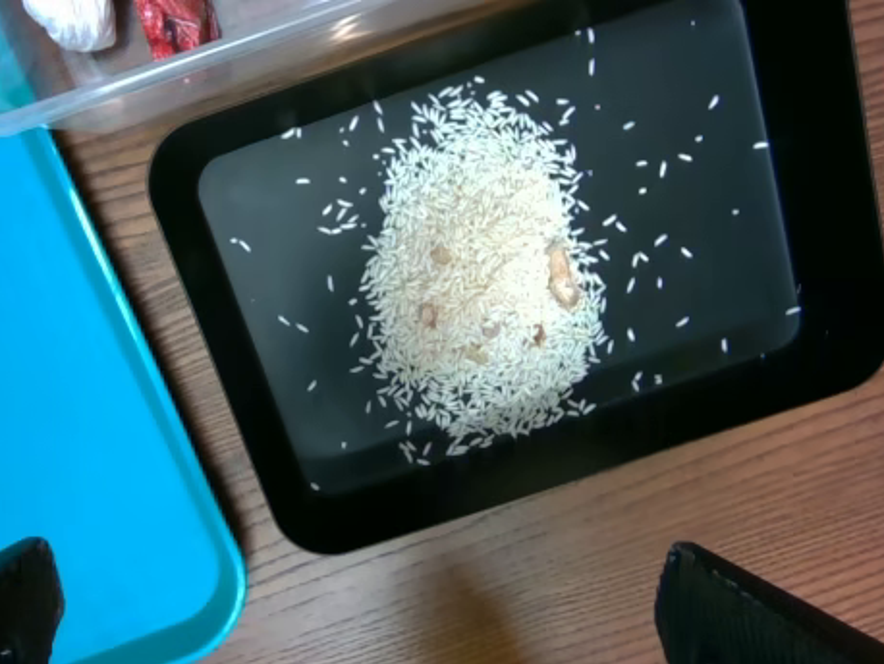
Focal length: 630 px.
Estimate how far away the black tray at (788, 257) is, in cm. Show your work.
Actual size ≈ 28.1 cm
Opposite edges: (211, 352), (864, 137)
Apparent size = √((864 − 211)² + (352 − 137)²) = 687 px
Depth = focal length × actual size / apparent size = 630 × 28.1 / 687 = 25.8 cm
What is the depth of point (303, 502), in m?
0.30
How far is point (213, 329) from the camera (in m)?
0.28
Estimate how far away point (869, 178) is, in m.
0.25
